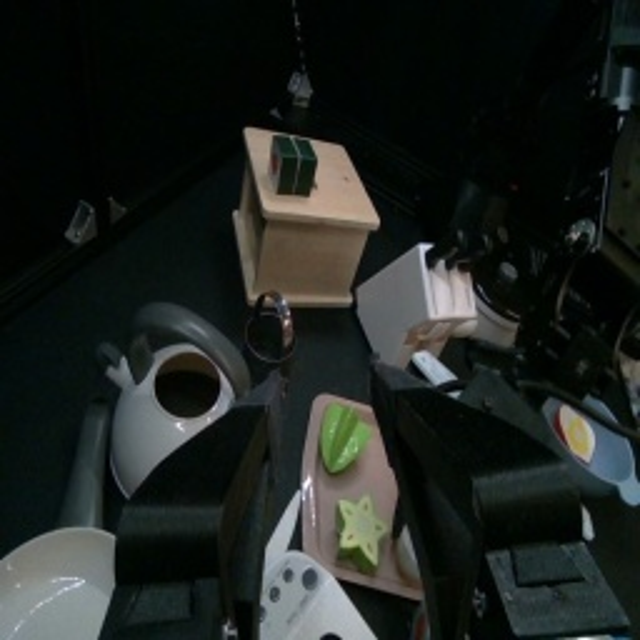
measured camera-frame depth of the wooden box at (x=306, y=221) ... 45.8cm
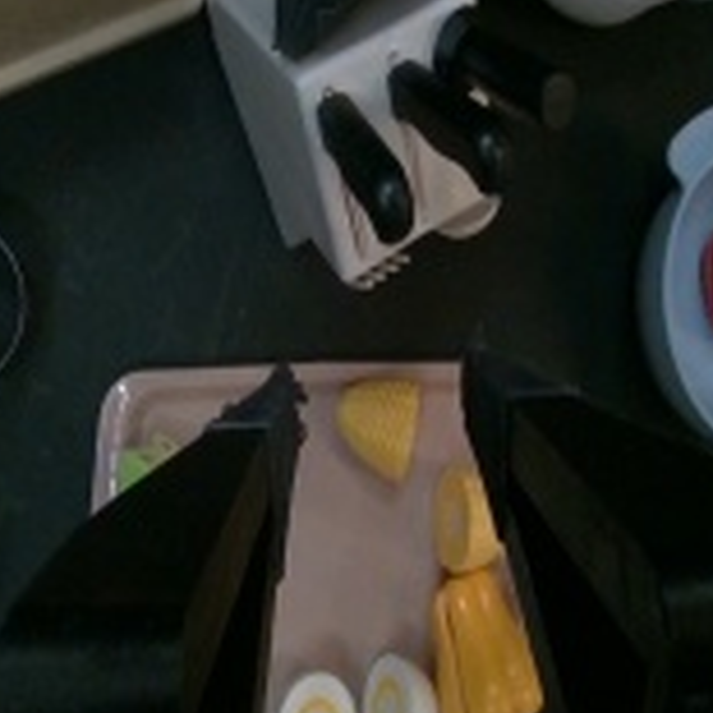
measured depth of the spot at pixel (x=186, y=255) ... 38.9cm
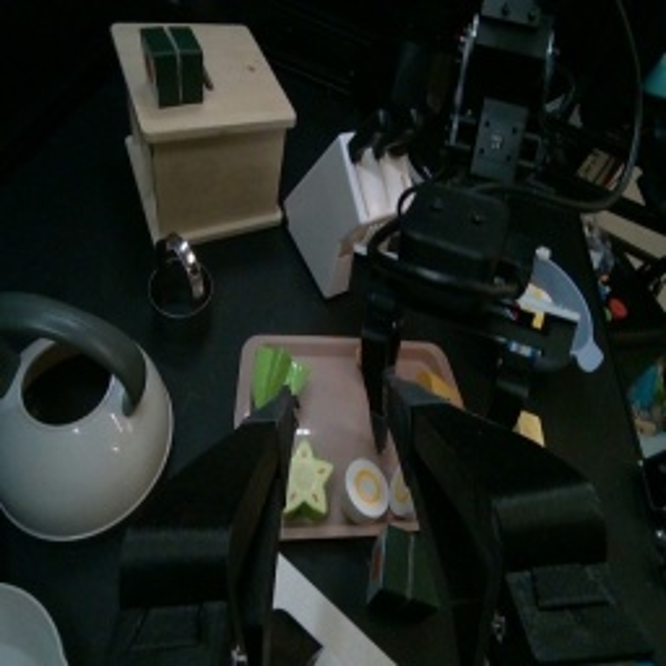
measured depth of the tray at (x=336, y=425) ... 38.4cm
